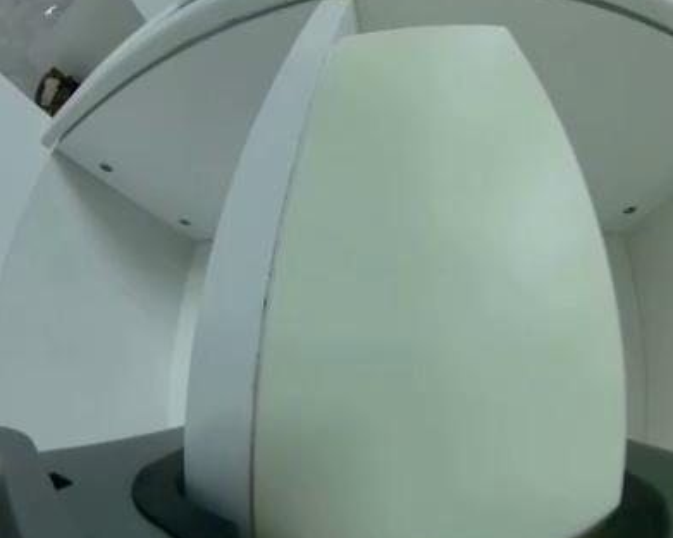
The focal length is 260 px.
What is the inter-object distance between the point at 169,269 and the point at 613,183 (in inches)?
20.02

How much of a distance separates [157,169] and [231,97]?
0.129 meters

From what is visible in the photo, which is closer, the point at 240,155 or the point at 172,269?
the point at 240,155

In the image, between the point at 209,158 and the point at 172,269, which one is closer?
the point at 209,158

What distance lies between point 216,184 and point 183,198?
0.195 ft

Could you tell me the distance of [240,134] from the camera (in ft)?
0.610

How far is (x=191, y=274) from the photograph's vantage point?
362 millimetres

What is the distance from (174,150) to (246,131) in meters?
0.077

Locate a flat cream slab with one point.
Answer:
[436,308]

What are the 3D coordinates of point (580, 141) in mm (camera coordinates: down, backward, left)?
(-93, -122, -164)

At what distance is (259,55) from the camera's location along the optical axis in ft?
0.413

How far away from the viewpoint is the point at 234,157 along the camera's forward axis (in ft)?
0.685

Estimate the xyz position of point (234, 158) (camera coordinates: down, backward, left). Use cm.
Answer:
(-9.2, -21.1, 8.7)

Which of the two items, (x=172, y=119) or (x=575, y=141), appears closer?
(x=575, y=141)

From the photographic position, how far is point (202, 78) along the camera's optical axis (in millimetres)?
141

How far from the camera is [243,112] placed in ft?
0.545

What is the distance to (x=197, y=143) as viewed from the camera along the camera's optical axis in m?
0.197

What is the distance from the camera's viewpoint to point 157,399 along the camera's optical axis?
0.980ft
